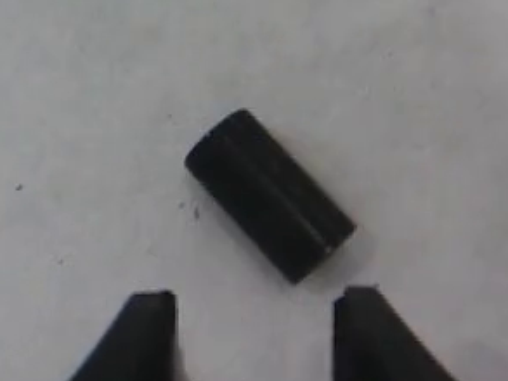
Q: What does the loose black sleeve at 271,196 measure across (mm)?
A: 18 mm, roughly.
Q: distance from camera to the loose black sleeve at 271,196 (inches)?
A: 6.4 in.
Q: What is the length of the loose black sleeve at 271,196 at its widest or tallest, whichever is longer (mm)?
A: That's around 33 mm.
